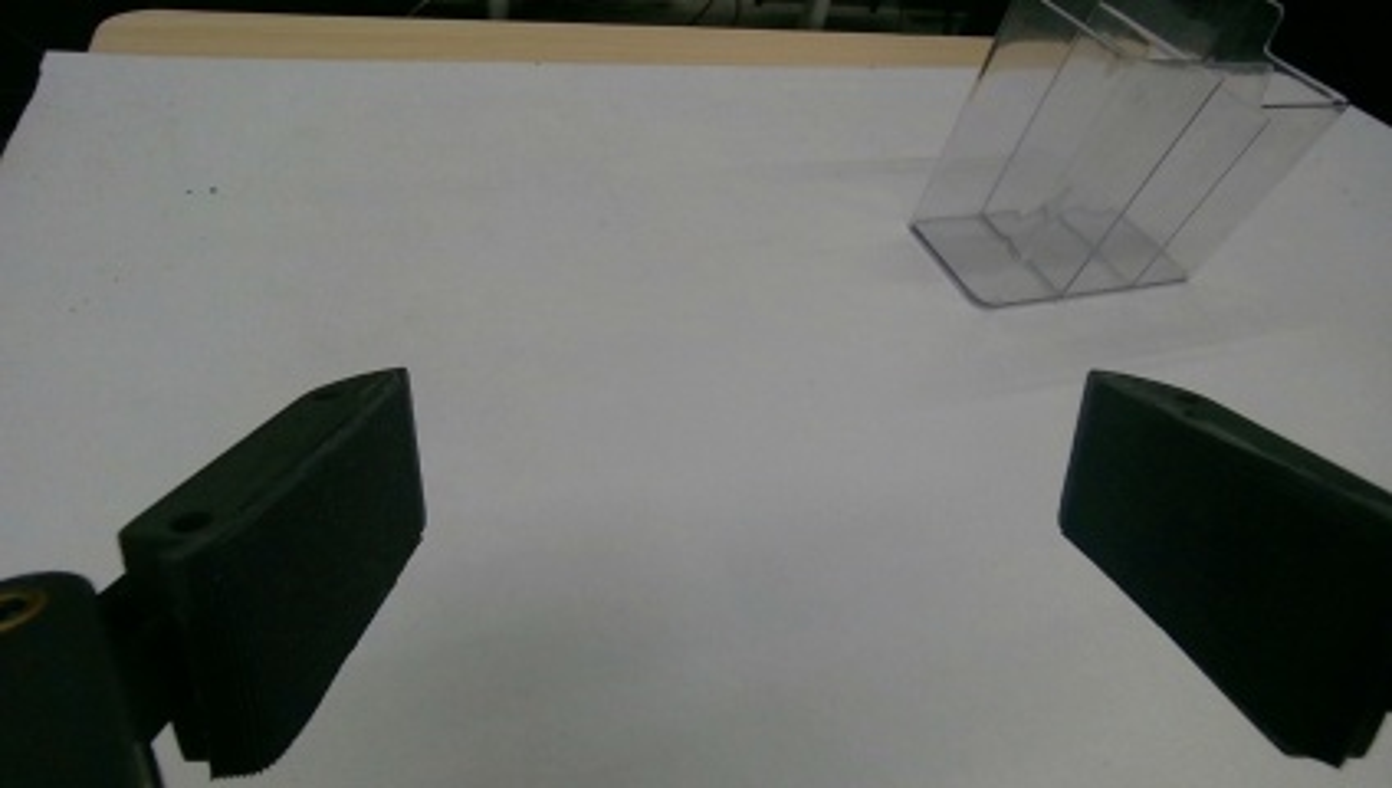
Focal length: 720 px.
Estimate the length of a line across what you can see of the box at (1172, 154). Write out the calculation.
Real size: about 13.5 cm
Endpoints: (943, 154), (1301, 154)
Apparent size = 1301 - 943 = 358 px
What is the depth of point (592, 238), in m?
0.277
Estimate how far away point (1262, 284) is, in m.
0.340
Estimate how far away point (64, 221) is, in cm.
23.6
